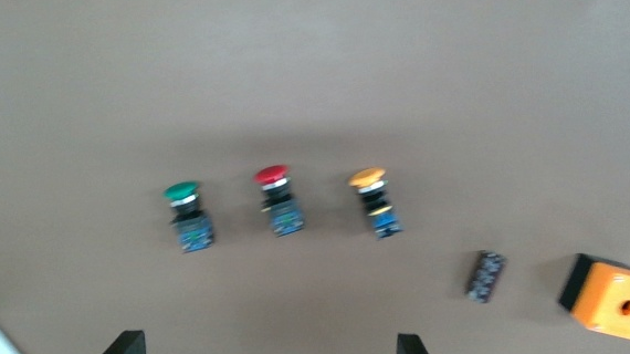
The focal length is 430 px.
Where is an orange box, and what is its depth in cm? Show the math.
Position in the image: (609, 298)
Edges: (599, 332), (620, 264)
Apparent span = sqrt((620 - 599)^2 + (332 - 264)^2) = 71 px
True span ≈ 8.6 cm
Distance = focal length * true span / apparent span = 430 * 8.6 / 71 = 52.1 cm
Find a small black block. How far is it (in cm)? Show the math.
Position in the image: (484, 277)
Edges: (474, 300), (495, 252)
Apparent span = sqrt((495 - 474)^2 + (300 - 252)^2) = 52 px
True span ≈ 6.8 cm
Distance = focal length * true span / apparent span = 430 * 6.8 / 52 = 56.2 cm
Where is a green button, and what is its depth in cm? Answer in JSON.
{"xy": [185, 212], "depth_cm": 49.7}
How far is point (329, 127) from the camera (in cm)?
50.5
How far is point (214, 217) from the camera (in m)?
0.528
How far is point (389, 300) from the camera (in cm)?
56.5
